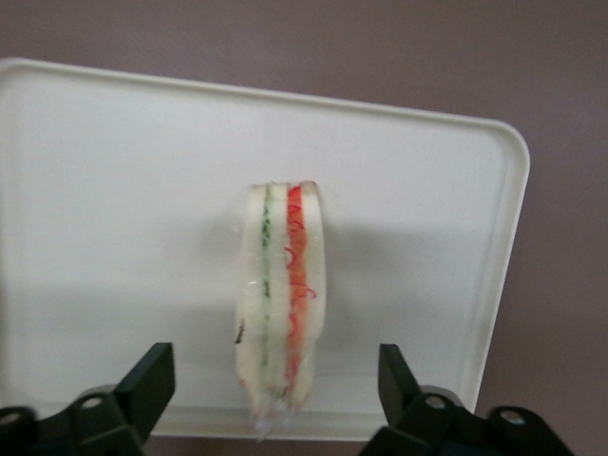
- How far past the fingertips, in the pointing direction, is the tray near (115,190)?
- That'd be 4.2 in.
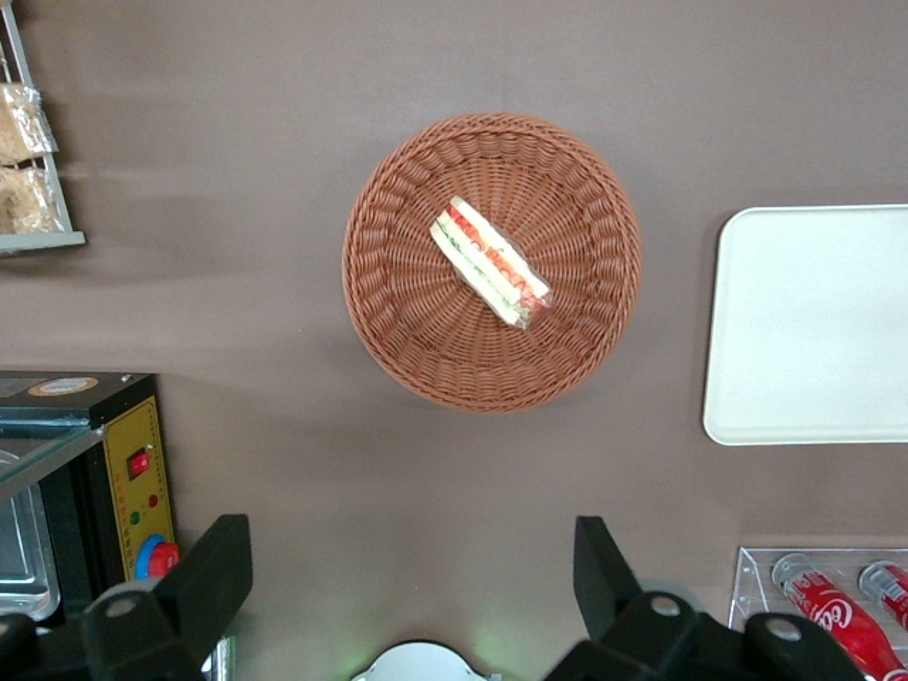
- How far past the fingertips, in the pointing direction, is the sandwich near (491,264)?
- That'd be 13.7 in.
